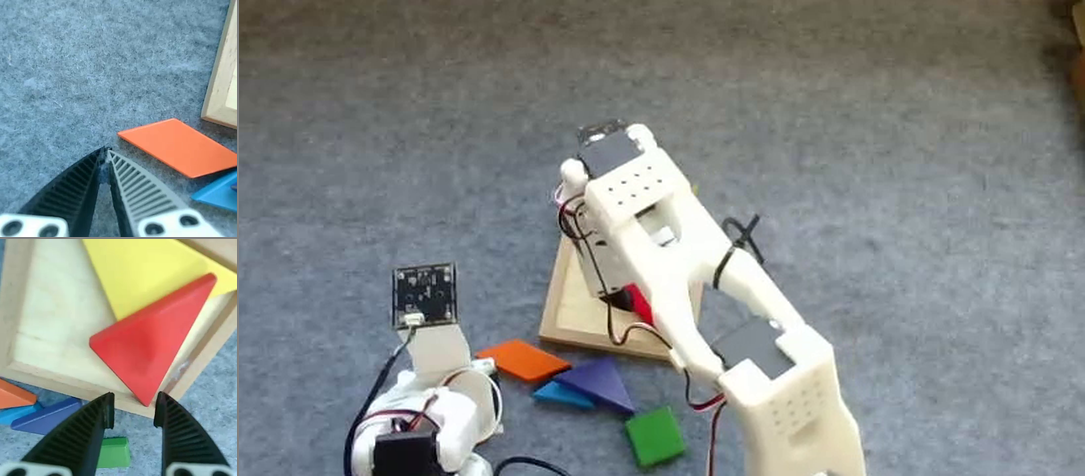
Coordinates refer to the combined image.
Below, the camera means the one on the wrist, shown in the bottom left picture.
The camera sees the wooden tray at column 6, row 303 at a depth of 113 millimetres.
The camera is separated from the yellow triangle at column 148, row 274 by 103 millimetres.
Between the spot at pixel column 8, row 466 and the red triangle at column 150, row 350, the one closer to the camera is the spot at pixel column 8, row 466.
